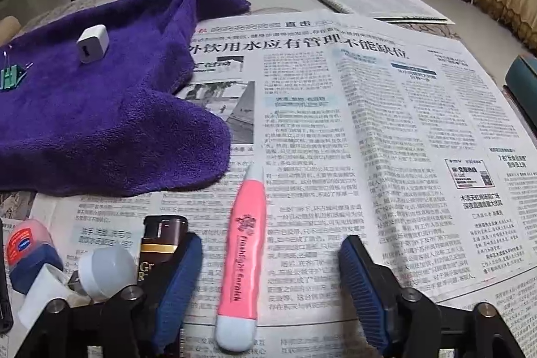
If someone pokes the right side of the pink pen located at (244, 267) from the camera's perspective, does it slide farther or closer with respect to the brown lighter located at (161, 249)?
Closer.
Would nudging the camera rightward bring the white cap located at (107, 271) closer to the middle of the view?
No.
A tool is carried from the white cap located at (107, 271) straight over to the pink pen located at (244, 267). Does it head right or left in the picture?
Right.
